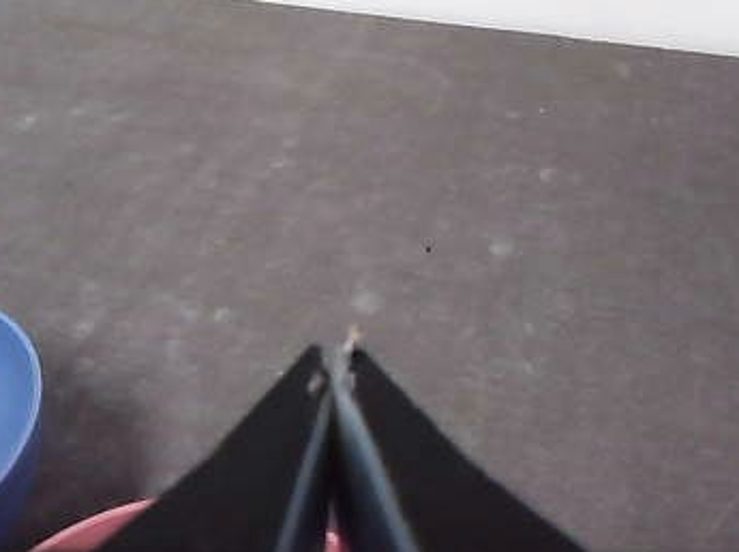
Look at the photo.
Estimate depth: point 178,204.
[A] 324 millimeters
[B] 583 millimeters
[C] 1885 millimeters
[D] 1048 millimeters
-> B
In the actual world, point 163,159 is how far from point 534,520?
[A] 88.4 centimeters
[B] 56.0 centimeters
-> B
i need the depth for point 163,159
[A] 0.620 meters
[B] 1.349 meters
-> A
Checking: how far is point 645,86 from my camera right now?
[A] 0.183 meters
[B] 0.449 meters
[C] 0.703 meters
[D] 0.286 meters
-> C
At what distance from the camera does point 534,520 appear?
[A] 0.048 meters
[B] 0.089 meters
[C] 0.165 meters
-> B
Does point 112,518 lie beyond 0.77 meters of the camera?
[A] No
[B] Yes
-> A
